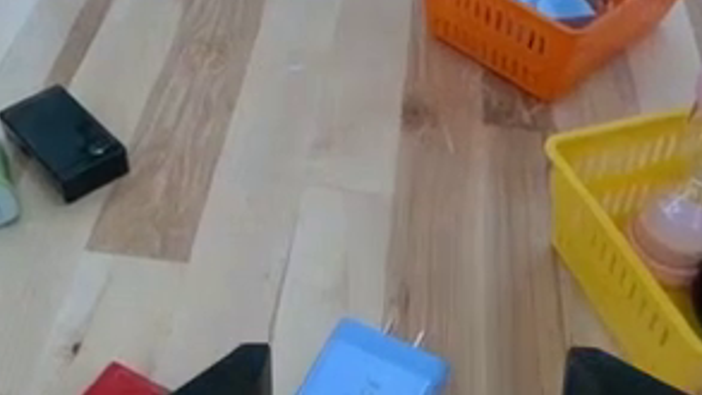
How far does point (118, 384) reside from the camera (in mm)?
279

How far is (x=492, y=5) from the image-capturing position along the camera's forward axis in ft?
1.347

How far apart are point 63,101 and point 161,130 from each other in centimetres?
4.9

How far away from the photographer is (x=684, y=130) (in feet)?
1.152

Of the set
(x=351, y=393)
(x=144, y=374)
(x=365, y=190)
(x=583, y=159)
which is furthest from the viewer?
(x=365, y=190)

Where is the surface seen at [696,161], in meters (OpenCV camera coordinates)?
(0.142, -0.014, 0.322)

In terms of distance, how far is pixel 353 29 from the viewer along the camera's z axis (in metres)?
0.468

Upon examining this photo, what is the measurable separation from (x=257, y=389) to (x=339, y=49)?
37.9 cm

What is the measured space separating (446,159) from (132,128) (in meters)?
0.160

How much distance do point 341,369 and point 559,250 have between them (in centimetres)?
12.9

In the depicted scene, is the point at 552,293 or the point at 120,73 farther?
the point at 120,73

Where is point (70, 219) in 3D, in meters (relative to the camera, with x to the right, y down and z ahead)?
(-0.127, 0.010, 0.352)

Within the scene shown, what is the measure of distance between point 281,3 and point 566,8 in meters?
0.168

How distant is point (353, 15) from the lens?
1.567 ft

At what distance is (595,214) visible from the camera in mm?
296

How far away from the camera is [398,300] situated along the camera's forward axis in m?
0.333

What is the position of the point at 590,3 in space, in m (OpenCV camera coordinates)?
(0.142, -0.114, 0.468)

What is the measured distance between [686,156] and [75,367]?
0.904 ft

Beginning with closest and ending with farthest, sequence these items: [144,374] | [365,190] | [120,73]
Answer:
1. [144,374]
2. [365,190]
3. [120,73]

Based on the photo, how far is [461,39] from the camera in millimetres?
449

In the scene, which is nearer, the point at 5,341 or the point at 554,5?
the point at 5,341

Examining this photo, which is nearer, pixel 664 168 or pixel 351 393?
pixel 351 393

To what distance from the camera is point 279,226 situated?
0.358 meters
